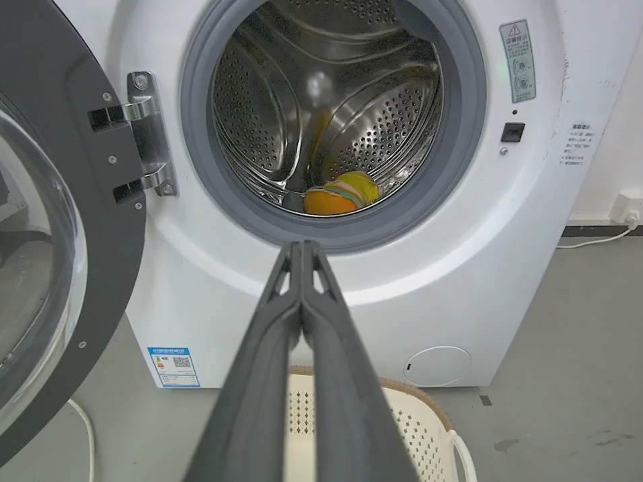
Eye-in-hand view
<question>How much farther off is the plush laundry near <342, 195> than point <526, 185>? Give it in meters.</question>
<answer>Something like 0.237 m.</answer>
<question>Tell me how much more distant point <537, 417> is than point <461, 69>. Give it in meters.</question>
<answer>By about 0.257 m.</answer>
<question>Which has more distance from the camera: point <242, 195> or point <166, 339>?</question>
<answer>That would be point <166, 339>.</answer>
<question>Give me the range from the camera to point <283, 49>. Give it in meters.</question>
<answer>Depth: 0.653 m.</answer>
